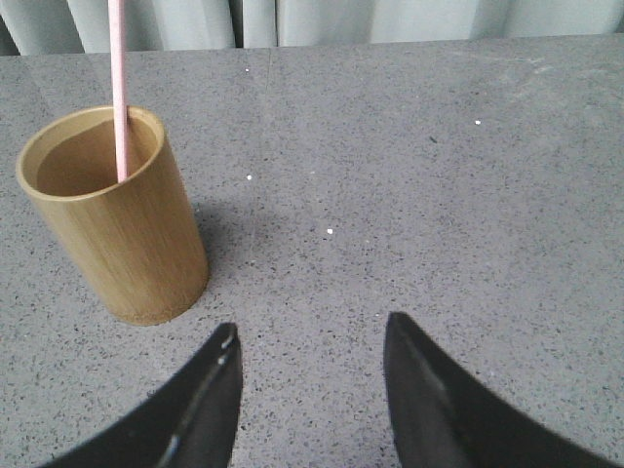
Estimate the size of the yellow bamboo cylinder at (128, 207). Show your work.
True size ≈ 14.5 cm
Endpoints: (64, 116), (194, 301)
Size in the image = sqrt((194 - 64)^2 + (301 - 116)^2) = 226 px
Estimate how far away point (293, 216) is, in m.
0.402
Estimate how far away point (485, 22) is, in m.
0.586
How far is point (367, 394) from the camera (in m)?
0.299
